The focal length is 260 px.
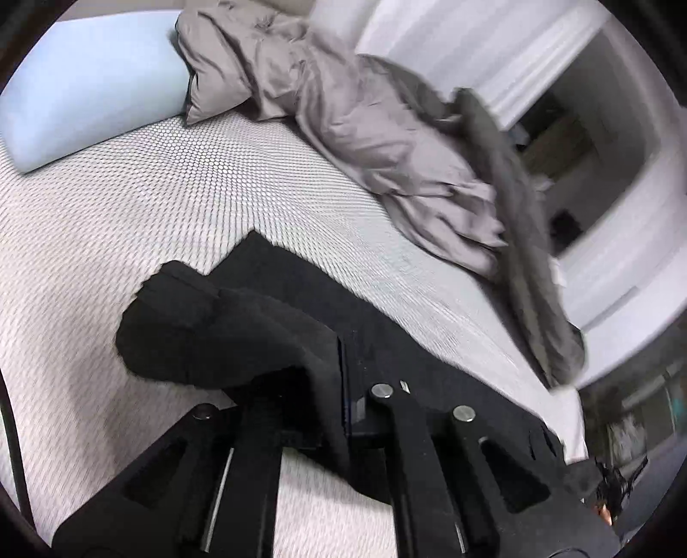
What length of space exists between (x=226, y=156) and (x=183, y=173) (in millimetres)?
109

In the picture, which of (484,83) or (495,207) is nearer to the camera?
(495,207)

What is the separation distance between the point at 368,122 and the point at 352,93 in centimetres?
11.3

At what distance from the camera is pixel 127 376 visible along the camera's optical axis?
15.7cm

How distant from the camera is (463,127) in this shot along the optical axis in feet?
2.547

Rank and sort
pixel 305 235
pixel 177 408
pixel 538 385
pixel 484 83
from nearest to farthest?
1. pixel 177 408
2. pixel 305 235
3. pixel 538 385
4. pixel 484 83

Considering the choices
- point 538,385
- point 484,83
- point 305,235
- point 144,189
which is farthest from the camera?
point 484,83

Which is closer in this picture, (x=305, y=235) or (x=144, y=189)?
(x=144, y=189)

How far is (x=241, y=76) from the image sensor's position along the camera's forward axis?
0.424 meters

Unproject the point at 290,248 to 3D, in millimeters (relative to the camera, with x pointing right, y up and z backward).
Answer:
(-66, 36, -369)

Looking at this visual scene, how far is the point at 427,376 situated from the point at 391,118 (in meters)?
0.649

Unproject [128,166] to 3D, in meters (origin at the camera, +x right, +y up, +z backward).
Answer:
(-0.301, 0.156, -0.268)

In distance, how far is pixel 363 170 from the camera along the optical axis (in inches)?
24.09

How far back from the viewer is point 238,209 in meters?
0.354

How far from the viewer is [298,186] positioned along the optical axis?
48.1 centimetres

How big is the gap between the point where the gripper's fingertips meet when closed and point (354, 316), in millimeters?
218

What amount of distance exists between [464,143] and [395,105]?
0.283m

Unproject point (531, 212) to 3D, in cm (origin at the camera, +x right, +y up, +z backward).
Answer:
(56.1, 17.6, -58.7)

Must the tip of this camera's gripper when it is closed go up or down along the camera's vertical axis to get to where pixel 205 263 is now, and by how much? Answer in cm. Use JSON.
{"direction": "up", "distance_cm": 4.7}

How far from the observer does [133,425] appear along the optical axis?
0.138 meters

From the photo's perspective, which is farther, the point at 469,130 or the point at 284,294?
the point at 469,130

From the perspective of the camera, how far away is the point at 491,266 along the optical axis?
66.1cm

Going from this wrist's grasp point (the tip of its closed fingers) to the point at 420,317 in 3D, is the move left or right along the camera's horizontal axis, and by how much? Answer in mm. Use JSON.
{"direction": "right", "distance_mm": 151}

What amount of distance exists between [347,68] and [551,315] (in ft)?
3.000

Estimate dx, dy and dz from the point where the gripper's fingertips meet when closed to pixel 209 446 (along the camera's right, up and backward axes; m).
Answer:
(-0.035, -0.013, 0.076)

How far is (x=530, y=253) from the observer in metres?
0.560

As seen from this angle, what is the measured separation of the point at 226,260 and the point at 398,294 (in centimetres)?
29.4
